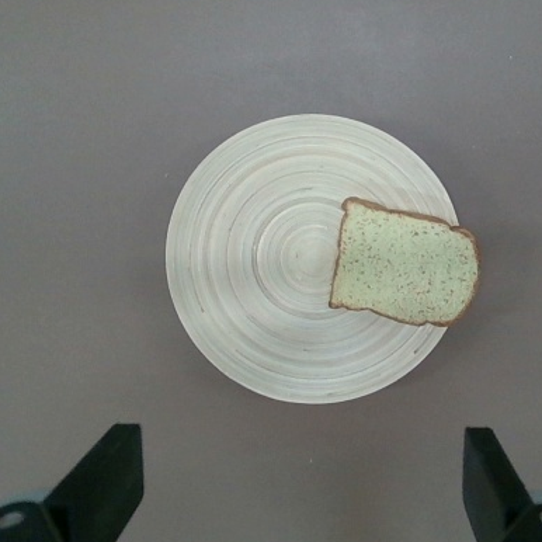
As the gripper's camera sees it, which way, up or down, to aim at the plate at [253, 233]? Answer: Up.
Looking at the image, how far left or right of the fingertips is the bread at [406, 264]? Answer: Right: 2.9 inches.
Along the line the hand is pointing, how far ahead of the fingertips does the plate at [253, 233] lie? Answer: 16.0 inches.
